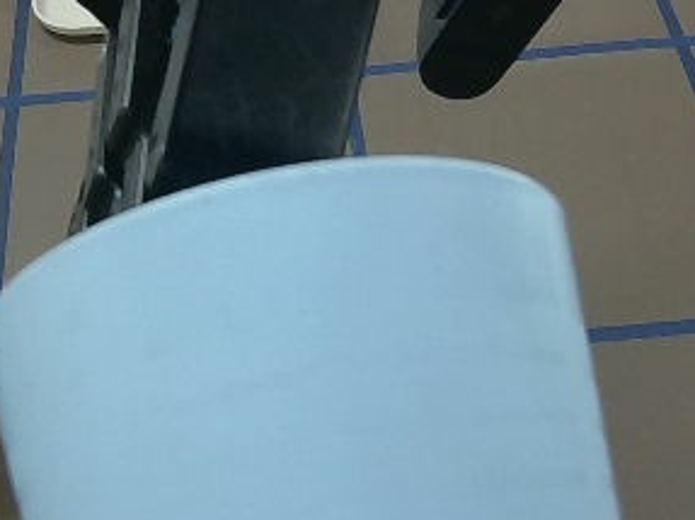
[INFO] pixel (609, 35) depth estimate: 82 centimeters
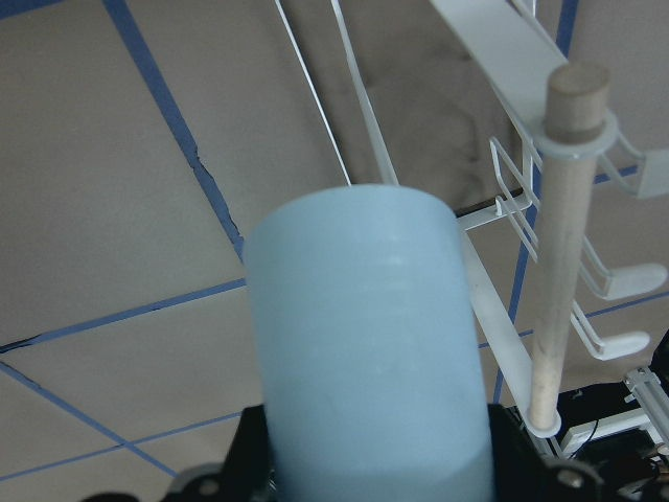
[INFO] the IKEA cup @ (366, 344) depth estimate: 12 centimeters
